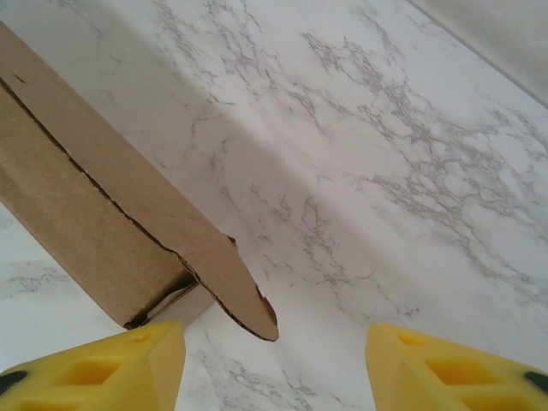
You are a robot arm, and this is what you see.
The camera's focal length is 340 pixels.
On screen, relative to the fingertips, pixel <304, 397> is lower.
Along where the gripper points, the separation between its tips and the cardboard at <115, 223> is 4.5 cm.
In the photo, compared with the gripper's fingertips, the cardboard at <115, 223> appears higher.
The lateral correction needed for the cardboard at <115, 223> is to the left.
